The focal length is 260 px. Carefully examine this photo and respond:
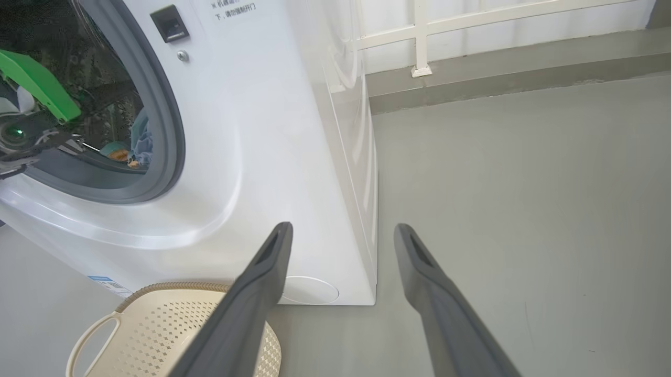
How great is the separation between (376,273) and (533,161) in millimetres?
460

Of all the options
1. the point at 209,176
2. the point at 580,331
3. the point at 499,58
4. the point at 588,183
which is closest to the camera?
the point at 209,176

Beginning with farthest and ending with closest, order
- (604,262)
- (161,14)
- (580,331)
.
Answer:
(604,262)
(580,331)
(161,14)

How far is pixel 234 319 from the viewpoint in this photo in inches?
2.39

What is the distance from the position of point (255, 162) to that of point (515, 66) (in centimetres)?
93.3

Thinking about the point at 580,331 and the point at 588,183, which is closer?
the point at 580,331

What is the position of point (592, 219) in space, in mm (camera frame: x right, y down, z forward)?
(450, 57, 435)

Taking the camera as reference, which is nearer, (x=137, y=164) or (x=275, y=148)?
(x=275, y=148)

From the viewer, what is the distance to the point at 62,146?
33.9cm

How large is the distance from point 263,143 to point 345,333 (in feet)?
1.087

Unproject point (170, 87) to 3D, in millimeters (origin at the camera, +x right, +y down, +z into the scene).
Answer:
(-142, -84, 212)

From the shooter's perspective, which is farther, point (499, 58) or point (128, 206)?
point (499, 58)

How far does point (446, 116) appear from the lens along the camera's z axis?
0.809m

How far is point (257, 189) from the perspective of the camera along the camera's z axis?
0.249 m

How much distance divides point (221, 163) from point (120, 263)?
1.013ft

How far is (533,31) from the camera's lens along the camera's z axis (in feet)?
2.728

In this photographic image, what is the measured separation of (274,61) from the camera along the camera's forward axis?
17.0cm

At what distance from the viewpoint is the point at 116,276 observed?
16.93 inches

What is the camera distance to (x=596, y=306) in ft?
1.099

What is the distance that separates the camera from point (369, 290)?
1.158 ft

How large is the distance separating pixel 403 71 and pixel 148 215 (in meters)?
0.876

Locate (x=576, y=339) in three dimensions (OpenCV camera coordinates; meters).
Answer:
(0.309, 0.198, 0.314)

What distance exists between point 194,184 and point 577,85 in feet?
3.558
